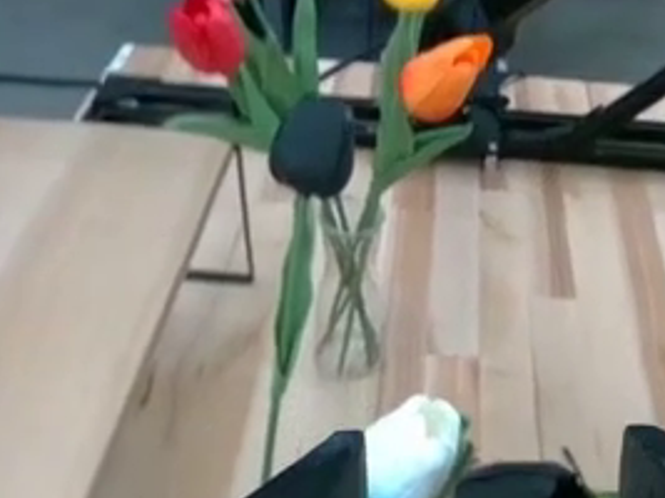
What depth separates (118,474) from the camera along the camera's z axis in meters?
0.582

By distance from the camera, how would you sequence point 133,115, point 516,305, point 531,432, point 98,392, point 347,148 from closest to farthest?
point 347,148 → point 98,392 → point 531,432 → point 516,305 → point 133,115

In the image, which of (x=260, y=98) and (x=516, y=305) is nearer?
(x=260, y=98)

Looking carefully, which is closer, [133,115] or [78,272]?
[78,272]

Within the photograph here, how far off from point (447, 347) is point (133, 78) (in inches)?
20.84

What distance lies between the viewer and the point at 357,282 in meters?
0.607

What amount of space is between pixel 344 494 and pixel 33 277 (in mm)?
468

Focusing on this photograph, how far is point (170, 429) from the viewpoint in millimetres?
613

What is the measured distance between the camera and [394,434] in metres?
0.267

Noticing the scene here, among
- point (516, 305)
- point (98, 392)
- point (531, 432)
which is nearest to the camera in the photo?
point (98, 392)

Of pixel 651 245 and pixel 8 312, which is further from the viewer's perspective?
pixel 651 245

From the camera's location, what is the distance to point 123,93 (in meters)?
0.961

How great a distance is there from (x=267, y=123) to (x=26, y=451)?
0.233 meters

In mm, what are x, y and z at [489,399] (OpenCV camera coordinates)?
(126, 121, 629)

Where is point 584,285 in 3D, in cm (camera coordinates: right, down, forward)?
(23.6, 3.4, 73.5)

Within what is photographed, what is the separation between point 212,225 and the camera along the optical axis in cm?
80.1

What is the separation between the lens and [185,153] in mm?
624

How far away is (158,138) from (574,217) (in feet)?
1.380

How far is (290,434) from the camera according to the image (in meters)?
0.606

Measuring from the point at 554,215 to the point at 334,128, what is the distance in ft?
1.669

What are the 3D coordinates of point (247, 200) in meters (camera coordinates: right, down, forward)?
(-0.082, -0.047, 0.835)

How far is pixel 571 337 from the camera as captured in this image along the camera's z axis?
683 mm

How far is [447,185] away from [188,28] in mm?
460
